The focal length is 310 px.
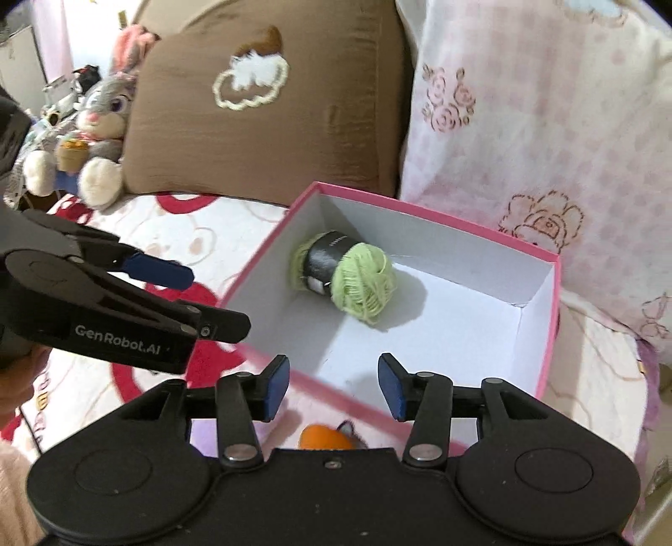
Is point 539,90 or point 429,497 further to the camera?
point 539,90

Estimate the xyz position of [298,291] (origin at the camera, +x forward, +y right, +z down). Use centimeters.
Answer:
(39.7, -4.2, 0.0)

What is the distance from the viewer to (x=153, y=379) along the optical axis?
35.4 cm

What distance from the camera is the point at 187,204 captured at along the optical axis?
0.539 m

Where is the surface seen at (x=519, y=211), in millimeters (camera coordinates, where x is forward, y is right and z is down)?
(303, 214, -91)

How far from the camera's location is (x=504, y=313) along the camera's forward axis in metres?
0.339

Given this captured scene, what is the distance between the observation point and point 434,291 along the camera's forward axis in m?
0.372

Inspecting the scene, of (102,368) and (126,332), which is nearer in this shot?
(126,332)

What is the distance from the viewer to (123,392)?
13.50 inches

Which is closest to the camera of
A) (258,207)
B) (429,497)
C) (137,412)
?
(429,497)

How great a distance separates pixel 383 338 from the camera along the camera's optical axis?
0.351m

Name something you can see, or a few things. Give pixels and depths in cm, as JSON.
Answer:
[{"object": "orange toy", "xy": [325, 437], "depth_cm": 27.4}, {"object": "pink flowered pillow", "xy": [546, 125], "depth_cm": 22.3}, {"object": "brown cushion", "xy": [261, 125], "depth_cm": 38.3}, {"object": "pink box", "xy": [554, 318], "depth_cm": 22.2}, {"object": "green yarn ball", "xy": [348, 276], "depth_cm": 32.2}, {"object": "grey plush rabbit", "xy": [97, 122], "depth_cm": 50.3}]

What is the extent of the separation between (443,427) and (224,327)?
0.121 meters

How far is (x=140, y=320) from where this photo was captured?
0.295ft

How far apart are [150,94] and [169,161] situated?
17.4cm

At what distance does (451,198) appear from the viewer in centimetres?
34.3

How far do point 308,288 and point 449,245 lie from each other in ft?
0.555

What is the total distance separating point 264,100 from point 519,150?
0.320 m
